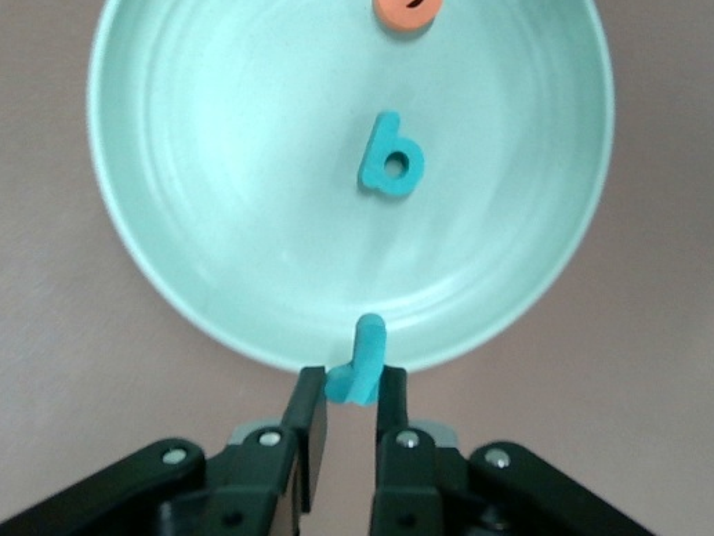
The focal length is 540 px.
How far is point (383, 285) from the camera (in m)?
0.23
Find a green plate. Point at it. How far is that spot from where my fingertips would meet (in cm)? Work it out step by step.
Where the fingertips would meet: at (354, 401), depth ~ 16.4 cm
Green plate: at (220, 148), depth ~ 20.6 cm
Ahead = object depth - fingertip depth = 20.6 - 16.4 = 4.2 cm
Right of the fingertips ~ -5.5 cm
Down from the fingertips ~ -8.2 cm
Distance = sqrt(ahead**2 + right**2 + down**2) = sqrt(4.2**2 + (-5.5)**2 + (-8.2)**2) = 10.7 cm
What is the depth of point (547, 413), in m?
0.27
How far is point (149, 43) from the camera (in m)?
0.19
